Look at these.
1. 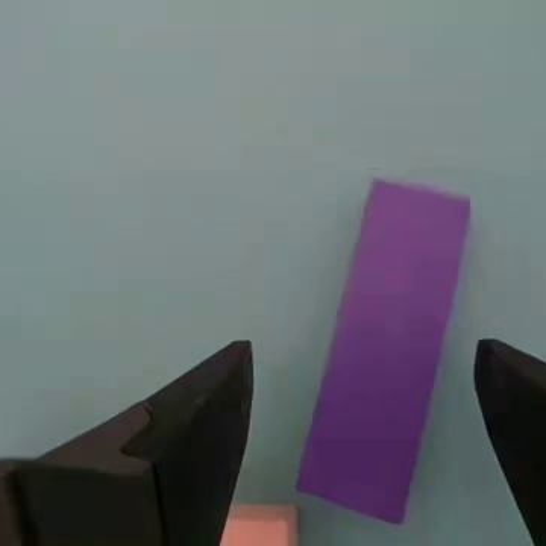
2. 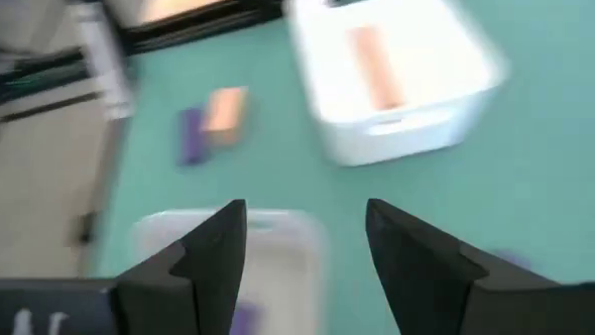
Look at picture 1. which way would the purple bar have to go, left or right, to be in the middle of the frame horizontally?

left

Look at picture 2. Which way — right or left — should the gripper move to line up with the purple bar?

left

